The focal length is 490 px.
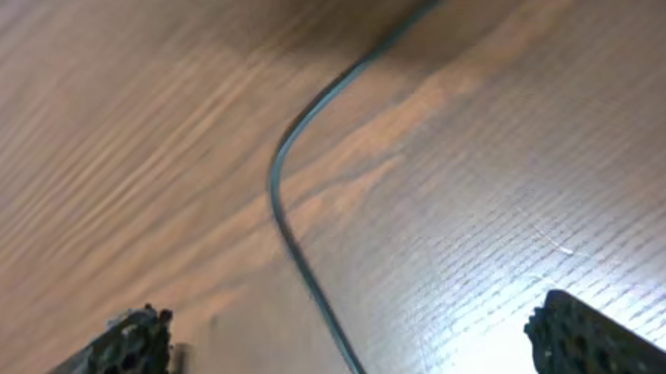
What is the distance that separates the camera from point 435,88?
22.0cm

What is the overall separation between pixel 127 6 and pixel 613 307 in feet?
0.92

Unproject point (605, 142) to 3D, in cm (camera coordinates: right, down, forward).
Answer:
(11.7, -1.9, 20.5)

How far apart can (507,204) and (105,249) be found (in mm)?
219

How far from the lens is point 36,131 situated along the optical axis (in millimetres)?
280

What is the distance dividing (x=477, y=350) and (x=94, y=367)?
0.20 metres

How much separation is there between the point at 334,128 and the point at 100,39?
14.2 centimetres

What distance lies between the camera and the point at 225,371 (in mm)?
266

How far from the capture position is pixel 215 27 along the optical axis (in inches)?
9.65

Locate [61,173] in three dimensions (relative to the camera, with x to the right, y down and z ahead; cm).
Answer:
(-15.6, -0.8, 27.9)

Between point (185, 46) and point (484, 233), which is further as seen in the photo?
point (185, 46)

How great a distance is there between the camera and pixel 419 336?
23.6 centimetres

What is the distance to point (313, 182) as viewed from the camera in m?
0.24

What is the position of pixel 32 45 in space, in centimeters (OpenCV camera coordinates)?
(-17.3, -8.2, 27.5)

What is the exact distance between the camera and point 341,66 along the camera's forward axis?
0.756ft

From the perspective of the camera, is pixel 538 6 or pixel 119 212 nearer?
pixel 538 6

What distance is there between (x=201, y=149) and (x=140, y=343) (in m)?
0.18

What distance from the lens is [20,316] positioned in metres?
0.30

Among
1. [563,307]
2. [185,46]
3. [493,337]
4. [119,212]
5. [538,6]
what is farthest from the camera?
[119,212]

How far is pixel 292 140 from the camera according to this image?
0.789 ft

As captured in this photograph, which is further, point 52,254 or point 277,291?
point 52,254

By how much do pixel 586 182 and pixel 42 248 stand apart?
0.30m

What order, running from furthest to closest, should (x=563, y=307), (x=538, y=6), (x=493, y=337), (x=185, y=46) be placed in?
(x=185, y=46) > (x=493, y=337) > (x=538, y=6) > (x=563, y=307)
